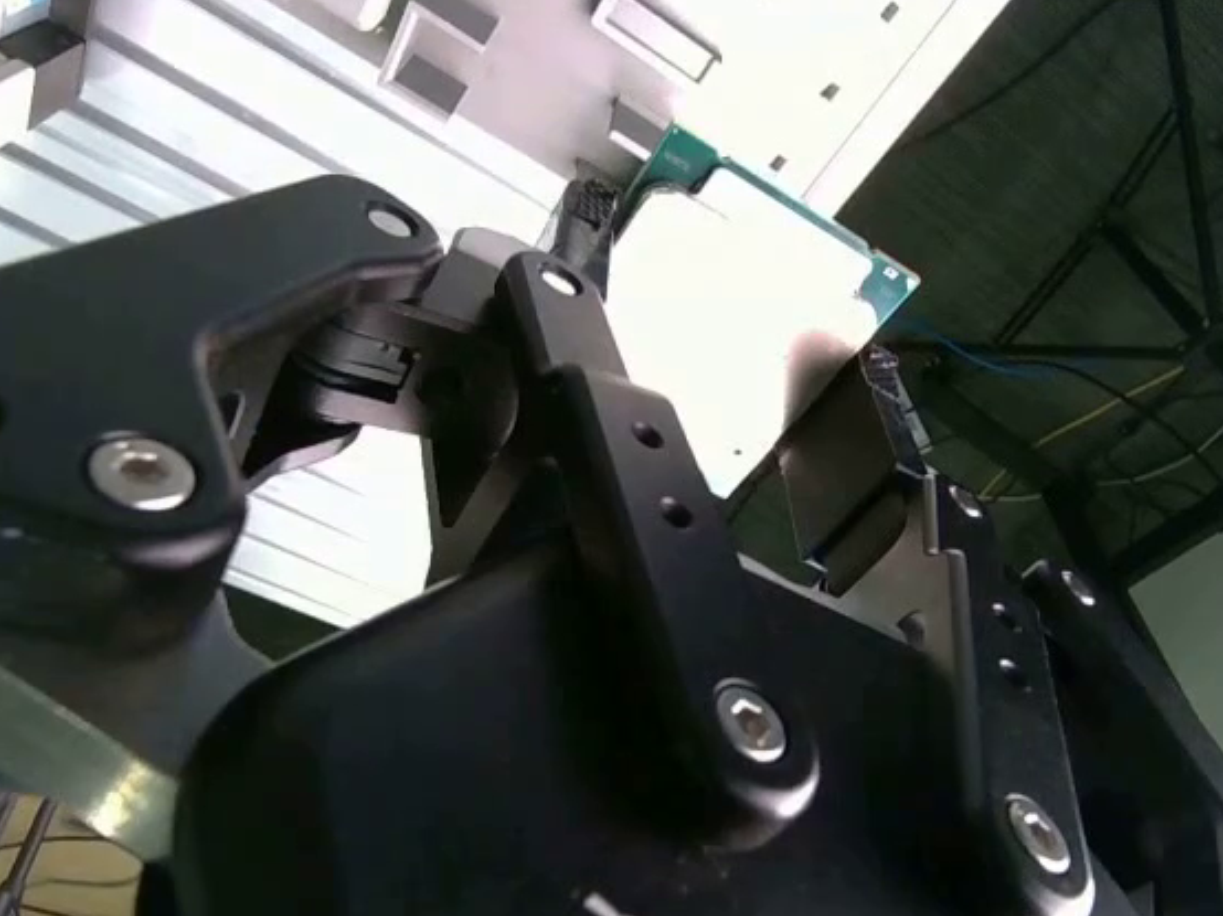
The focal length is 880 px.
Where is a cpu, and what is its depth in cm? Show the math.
Location: (764, 268)
Endpoints: (627, 214), (818, 385)
Size in pixels = √((818 - 627)² + (385 - 214)²) = 256 px
Actual size ≈ 4.6 cm
Distance = focal length · actual size / size in pixels = 880 · 4.6 / 256 = 15.8 cm
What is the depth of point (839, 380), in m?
0.16
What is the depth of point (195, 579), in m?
0.06
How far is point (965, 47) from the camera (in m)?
0.39
